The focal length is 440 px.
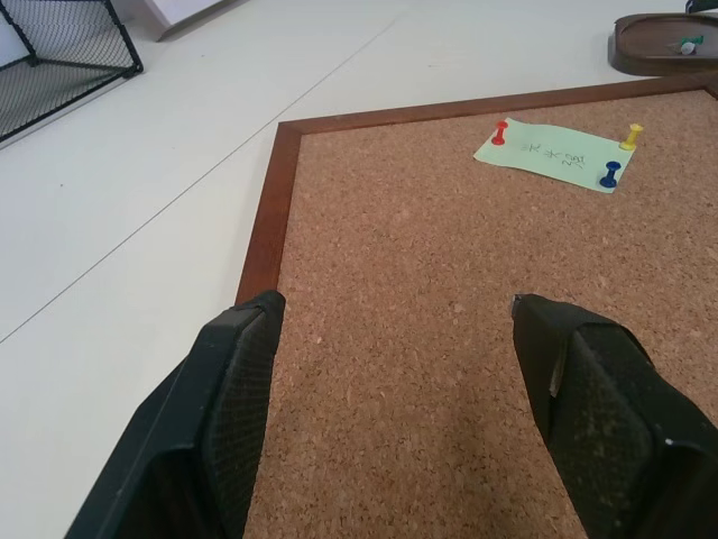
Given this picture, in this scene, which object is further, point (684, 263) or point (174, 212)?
point (174, 212)

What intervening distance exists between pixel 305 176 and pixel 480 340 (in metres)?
0.151

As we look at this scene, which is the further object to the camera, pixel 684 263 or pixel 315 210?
pixel 315 210

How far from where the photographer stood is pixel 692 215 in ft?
0.672

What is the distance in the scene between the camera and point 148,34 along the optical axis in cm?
55.3

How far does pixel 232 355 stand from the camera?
0.071 m

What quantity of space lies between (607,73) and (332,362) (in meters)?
0.319

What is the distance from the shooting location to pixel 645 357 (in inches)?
2.64

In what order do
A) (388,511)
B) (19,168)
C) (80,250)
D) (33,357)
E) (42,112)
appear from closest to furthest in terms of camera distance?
(388,511) → (33,357) → (80,250) → (19,168) → (42,112)

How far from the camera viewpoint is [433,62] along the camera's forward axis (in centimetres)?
39.4

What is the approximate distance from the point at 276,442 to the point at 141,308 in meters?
0.114

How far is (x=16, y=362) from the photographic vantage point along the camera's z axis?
0.685 ft

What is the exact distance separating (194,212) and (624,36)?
0.354 metres

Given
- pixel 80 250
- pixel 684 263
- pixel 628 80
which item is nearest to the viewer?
pixel 684 263

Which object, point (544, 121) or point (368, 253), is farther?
point (544, 121)

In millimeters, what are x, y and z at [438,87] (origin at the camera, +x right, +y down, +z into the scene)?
(62, -151, 355)

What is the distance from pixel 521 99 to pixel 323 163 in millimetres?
143

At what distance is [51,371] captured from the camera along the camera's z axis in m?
0.202

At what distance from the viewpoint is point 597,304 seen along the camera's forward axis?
17.6cm

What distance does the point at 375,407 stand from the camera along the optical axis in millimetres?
158

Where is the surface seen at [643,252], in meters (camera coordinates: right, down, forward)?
(0.124, -0.009, 0.193)

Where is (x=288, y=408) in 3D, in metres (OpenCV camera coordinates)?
(-0.027, 0.049, 0.162)

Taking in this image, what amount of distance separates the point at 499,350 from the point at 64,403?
0.184 meters
